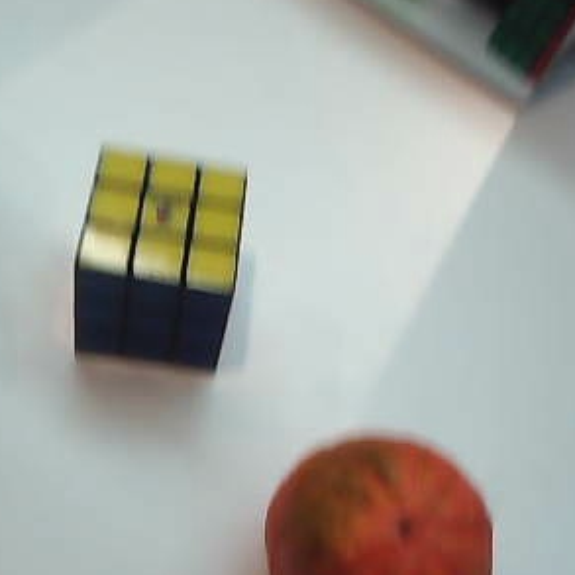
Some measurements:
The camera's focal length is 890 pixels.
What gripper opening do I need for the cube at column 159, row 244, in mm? 56 millimetres, roughly.
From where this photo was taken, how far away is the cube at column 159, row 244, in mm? That's 319 millimetres.
